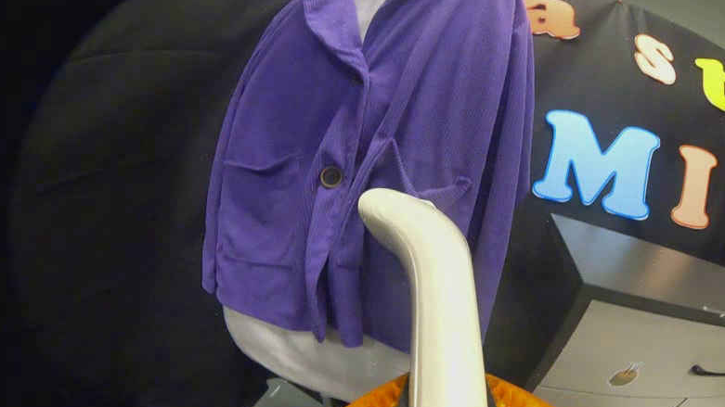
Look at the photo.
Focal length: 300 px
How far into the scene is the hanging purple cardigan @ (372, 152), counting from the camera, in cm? roughly 26.8 cm
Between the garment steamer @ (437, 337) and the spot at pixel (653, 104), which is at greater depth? the spot at pixel (653, 104)
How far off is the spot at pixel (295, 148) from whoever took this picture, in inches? roughly 13.0 in
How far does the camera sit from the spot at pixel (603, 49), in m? roughly 0.587 m
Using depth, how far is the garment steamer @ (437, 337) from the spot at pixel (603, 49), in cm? roughly 102.0 cm
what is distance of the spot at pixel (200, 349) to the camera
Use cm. roughly 81.7 cm
